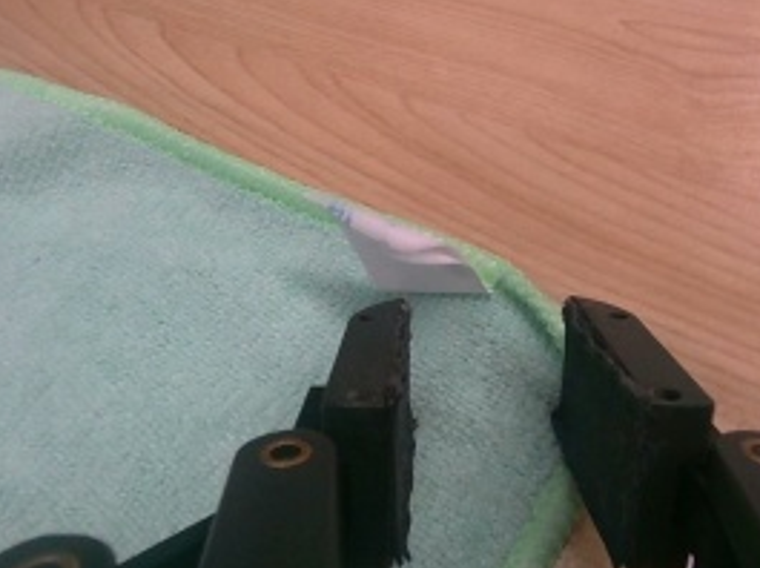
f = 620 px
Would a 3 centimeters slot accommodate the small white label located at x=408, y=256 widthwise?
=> yes
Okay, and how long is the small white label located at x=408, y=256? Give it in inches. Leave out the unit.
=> 1.1
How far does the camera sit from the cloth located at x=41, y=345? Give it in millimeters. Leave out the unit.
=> 128
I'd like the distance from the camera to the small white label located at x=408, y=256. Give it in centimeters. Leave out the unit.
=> 10.7
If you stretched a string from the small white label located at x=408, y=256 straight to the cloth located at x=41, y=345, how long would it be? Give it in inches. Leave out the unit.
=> 3.2
